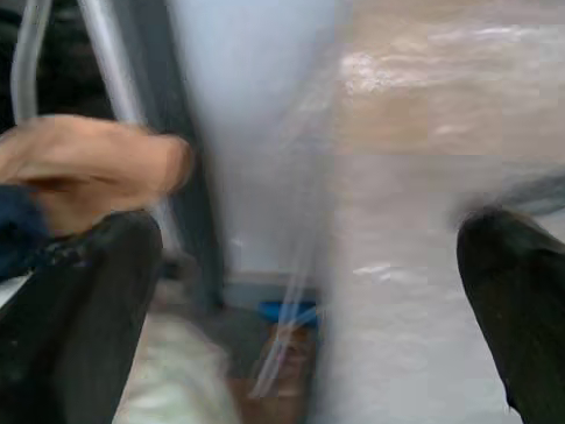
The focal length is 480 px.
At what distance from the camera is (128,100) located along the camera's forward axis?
882mm

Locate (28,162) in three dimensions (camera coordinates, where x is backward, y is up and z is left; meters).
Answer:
(-0.430, 0.045, 0.230)

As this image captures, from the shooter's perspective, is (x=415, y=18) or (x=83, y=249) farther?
(x=415, y=18)

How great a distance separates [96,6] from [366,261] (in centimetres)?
75.7

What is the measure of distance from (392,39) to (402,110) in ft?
0.10

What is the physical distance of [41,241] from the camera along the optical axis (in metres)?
0.29

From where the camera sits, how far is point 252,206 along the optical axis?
0.93m

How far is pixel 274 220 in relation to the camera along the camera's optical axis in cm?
94.4

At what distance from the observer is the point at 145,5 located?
0.69 metres

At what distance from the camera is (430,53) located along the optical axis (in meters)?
0.19

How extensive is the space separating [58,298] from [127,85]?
0.86m

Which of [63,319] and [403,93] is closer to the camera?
[63,319]

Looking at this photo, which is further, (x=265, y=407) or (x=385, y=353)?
(x=265, y=407)

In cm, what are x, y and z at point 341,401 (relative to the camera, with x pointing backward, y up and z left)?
(-33.4, -13.3, -4.2)

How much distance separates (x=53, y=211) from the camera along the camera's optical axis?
390mm

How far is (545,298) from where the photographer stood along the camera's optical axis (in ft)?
0.23

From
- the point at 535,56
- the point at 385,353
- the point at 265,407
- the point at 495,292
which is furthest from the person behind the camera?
the point at 265,407

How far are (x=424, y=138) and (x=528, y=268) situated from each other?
5.31 inches

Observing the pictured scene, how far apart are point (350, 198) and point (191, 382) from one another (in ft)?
0.55

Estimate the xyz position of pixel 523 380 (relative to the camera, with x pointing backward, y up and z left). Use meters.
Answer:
(-0.079, -0.028, -0.040)

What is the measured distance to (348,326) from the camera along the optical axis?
0.28m

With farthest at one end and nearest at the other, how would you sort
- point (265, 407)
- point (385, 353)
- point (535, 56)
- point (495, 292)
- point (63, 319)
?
1. point (265, 407)
2. point (385, 353)
3. point (535, 56)
4. point (495, 292)
5. point (63, 319)

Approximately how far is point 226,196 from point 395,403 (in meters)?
0.67
